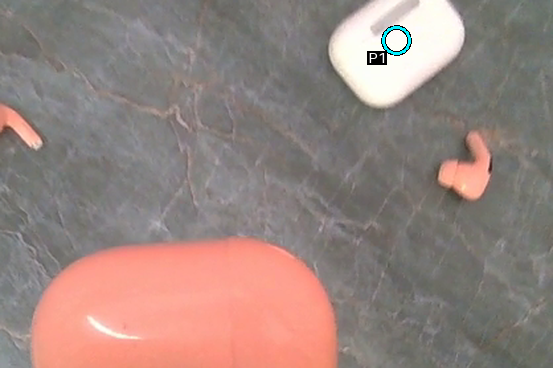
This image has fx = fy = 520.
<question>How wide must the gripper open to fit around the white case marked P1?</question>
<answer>5.9 cm.</answer>
